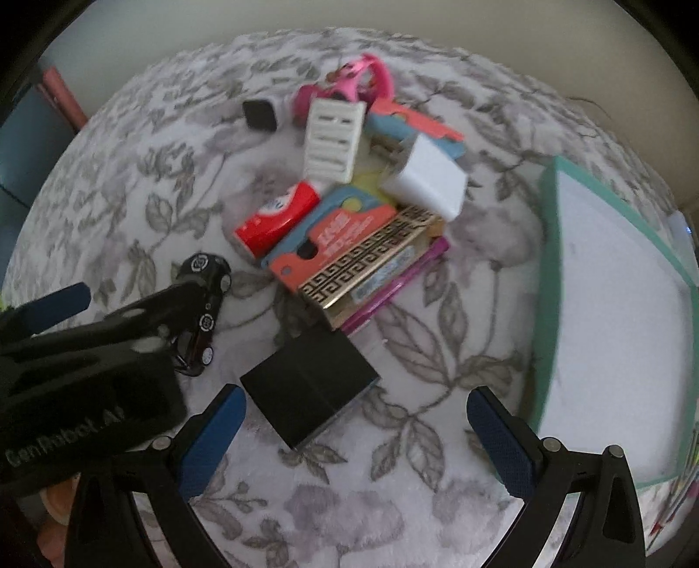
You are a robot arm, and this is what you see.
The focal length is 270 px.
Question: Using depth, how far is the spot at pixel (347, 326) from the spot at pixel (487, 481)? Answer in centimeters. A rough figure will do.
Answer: 12 centimetres

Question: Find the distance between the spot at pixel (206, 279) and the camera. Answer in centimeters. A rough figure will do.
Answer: 13 centimetres

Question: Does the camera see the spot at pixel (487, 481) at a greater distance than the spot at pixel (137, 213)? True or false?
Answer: False

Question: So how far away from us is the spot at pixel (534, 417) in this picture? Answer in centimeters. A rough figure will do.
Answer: 10 centimetres

